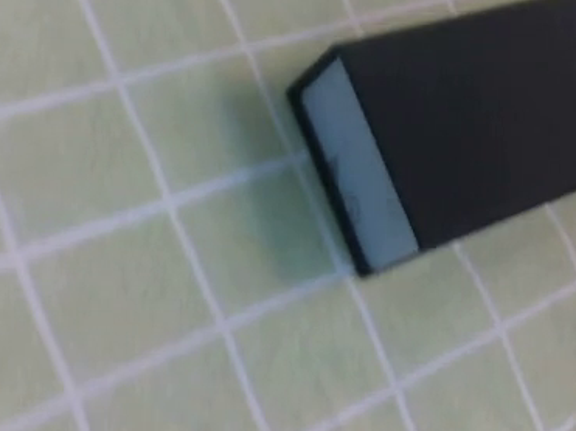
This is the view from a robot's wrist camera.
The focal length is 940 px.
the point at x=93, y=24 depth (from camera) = 0.301m
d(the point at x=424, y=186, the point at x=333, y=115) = 0.039m
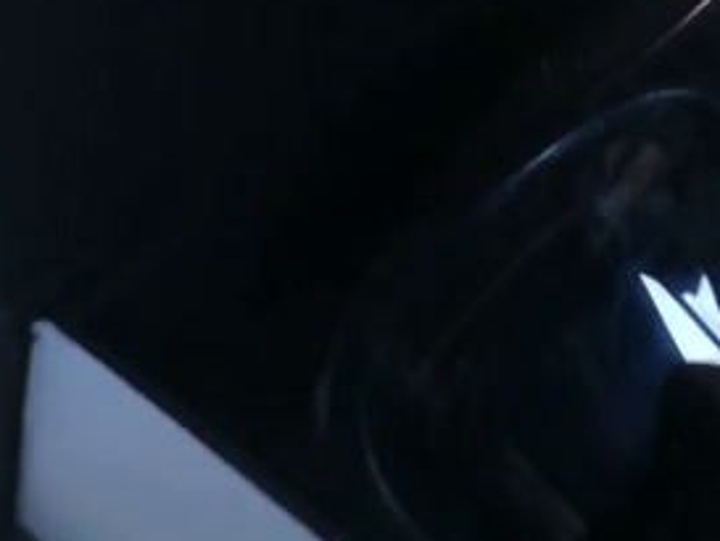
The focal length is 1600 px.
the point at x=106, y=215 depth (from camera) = 0.132m
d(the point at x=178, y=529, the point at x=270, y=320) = 0.036m
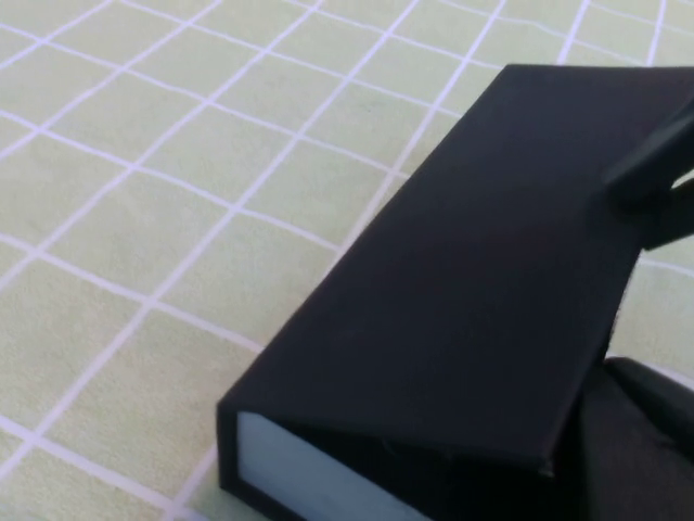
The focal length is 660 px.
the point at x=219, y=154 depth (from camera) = 0.239m
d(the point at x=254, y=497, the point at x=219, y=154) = 0.132m
